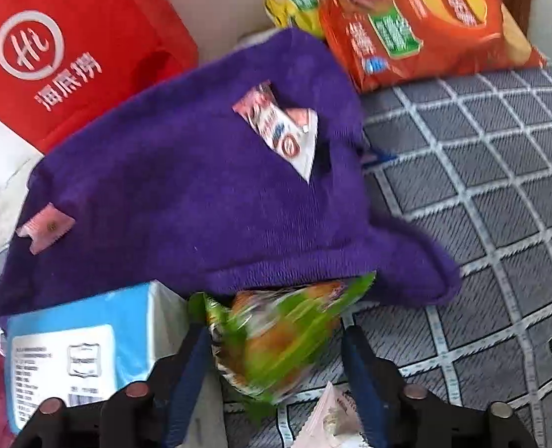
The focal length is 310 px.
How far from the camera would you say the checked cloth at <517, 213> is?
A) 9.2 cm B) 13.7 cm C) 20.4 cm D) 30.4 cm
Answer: B)
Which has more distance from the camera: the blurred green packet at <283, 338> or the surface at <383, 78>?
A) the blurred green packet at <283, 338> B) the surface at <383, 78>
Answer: B)
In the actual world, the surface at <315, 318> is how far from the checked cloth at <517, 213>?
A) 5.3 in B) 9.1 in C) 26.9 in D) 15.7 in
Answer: A)
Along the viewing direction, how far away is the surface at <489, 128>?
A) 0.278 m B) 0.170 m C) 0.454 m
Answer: B)
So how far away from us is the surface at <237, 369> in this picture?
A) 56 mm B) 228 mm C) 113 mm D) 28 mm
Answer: C)
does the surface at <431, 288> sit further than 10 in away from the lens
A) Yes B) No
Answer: B)
